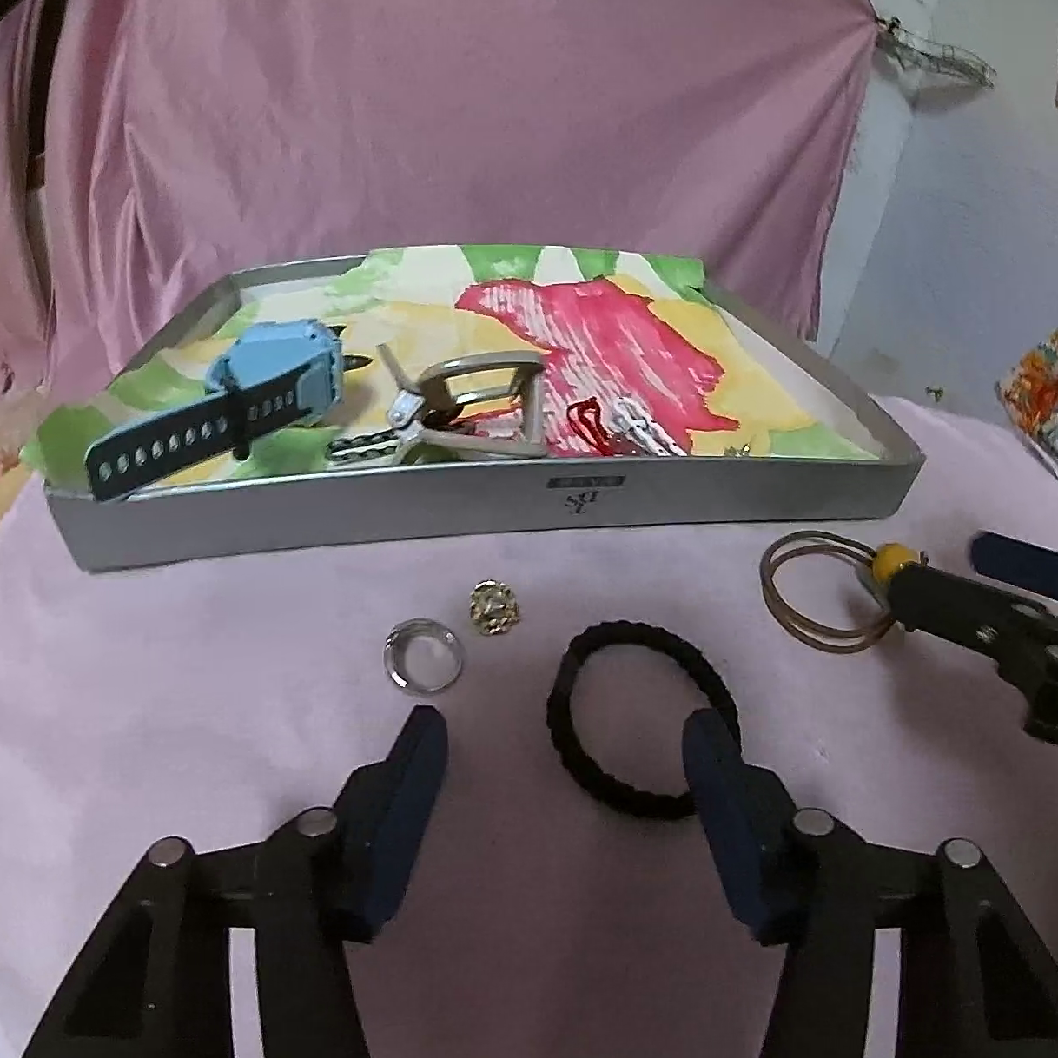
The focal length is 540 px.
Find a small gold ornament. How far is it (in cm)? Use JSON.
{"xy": [493, 609], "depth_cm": 14.7}
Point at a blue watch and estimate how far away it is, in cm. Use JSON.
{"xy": [270, 396], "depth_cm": 14.3}
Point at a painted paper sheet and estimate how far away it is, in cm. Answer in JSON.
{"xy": [661, 344], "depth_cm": 30.2}
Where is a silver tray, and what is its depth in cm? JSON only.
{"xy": [487, 522], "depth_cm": 16.3}
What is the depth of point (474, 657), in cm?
14.0
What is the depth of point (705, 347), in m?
0.309
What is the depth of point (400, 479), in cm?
13.8
